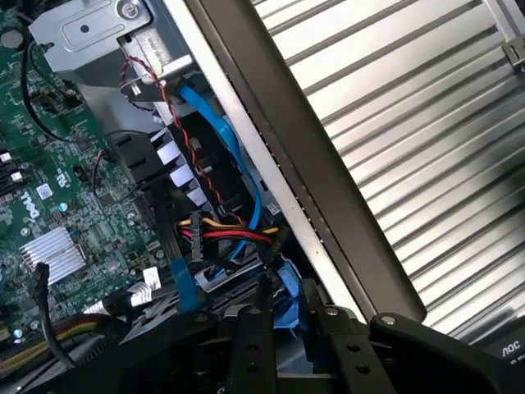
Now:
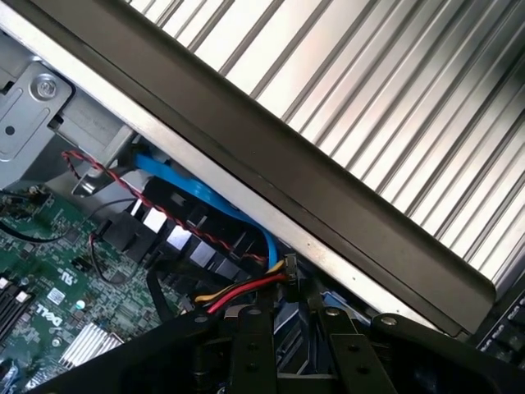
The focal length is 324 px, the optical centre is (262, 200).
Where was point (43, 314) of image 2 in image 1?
[25, 202]
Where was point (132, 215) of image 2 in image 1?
[150, 141]
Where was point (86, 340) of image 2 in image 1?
[51, 241]
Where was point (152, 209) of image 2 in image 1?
[170, 143]
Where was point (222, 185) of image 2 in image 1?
[244, 132]
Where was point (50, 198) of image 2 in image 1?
[81, 106]
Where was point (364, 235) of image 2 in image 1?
[339, 220]
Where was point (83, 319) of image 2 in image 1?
[58, 222]
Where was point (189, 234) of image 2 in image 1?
[192, 177]
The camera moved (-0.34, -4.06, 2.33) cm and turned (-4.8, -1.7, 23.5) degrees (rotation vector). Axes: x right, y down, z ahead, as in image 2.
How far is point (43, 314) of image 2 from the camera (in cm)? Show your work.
Match in image 1: (25, 202)
Lens distortion: small
Corrected for the turn = (25, 202) rotated by (4.8, 1.7, -23.5) degrees = (56, 266)
Disparity in y = 266 - 314 = -48 px
Pixels from centre = 266 - 200 = 66 px
Depth = (focal length × move down - pixels from centre × move ahead) / disparity = (324 × (-4.06) - 66 × 2.33) / (-48) = (-1315.44 - 153.78) / (-48) = -1469.22 / (-48) = 30.6 cm
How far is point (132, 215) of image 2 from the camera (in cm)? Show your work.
Match in image 1: (150, 141)
Lens distortion: small
Corrected for the turn = (150, 141) rotated by (4.8, 1.7, -23.5) degrees = (139, 162)
Disparity in y = 162 - 215 = -53 px
Pixels from centre = 162 - 200 = -38 px
Depth = (focal length × move down - pixels from centre × move ahead) / disparity = (324 × (-4.06) - (-38) × 2.33) / (-53) = (-1315.44 - (-88.54)) / (-53) = -1226.9 / (-53) = 23.1 cm
